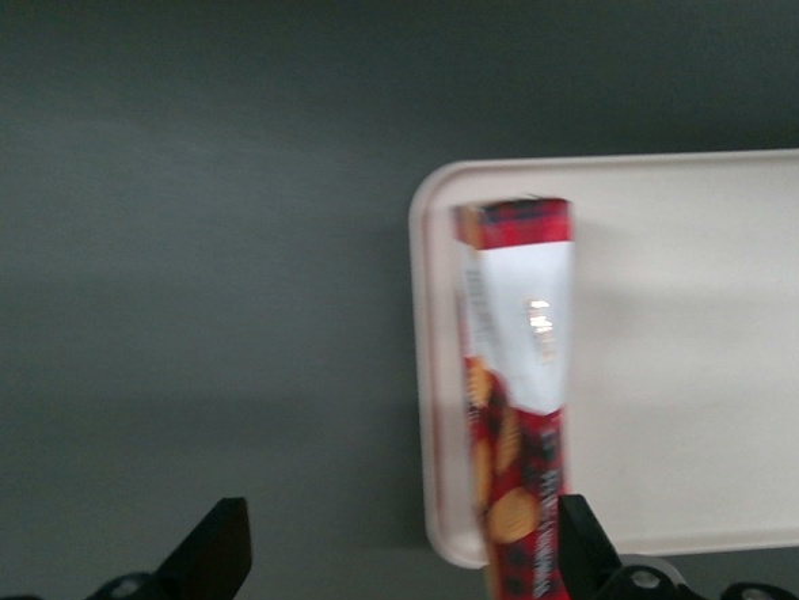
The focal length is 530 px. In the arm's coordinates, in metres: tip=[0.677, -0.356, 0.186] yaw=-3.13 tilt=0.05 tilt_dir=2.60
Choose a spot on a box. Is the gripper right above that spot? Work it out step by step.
Box: pixel (516, 409)
Going straight down, the gripper lands at: (405, 363)
Gap right in the image ≈ 0.052 m
Gap up in the image ≈ 0.001 m
Image right, in the arm's axes = (cos(yaw), sin(yaw)) = (cos(-3.13), sin(-3.13)) = (-1.000, -0.012)
Image up, in the arm's axes = (-sin(yaw), cos(yaw)) = (0.012, -1.000)
Move = gap right × image right + gap up × image up = 0.052 × (-1.000, -0.012) + 0.001 × (0.012, -1.000) = (-0.052, -0.002) m
Goal = tip + move = (0.677, -0.356) + (-0.052, -0.002) = (0.625, -0.358) m
Length of the move = √((-0.052)² + (-0.002)²) = 0.052 m
Lined up (within 0.02 m)? 0.052 ≥ 0.02, so no
